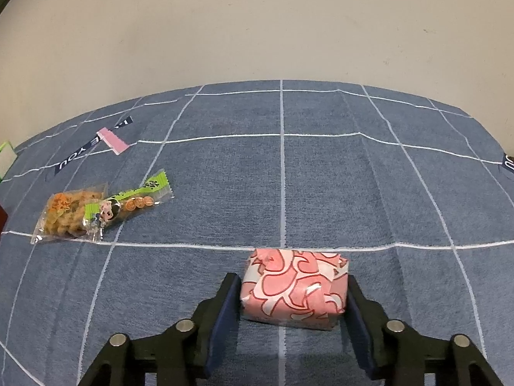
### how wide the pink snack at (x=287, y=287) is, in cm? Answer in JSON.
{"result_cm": 4.7}

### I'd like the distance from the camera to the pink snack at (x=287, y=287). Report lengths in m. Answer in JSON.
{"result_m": 0.102}

